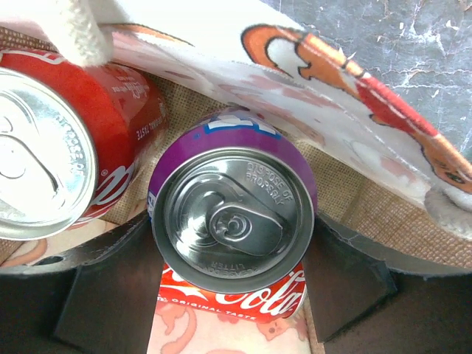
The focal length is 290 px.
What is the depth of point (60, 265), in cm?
7.1
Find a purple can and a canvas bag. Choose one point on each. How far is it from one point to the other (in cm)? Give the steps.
Purple can: at (231, 195), depth ~ 9.8 cm
Canvas bag: at (240, 53), depth ~ 6.5 cm
Gap in the image plane ~ 3.4 cm
Depth gap = 9.8 - 6.5 = 3.3 cm
Total distance = sqrt(gap in the image plane**2 + depth gap**2) = sqrt(3.4**2 + 3.3**2) = 4.7 cm
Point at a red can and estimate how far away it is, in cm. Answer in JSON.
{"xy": [99, 116], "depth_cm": 9.0}
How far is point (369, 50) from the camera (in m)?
0.189
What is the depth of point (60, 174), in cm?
8.8
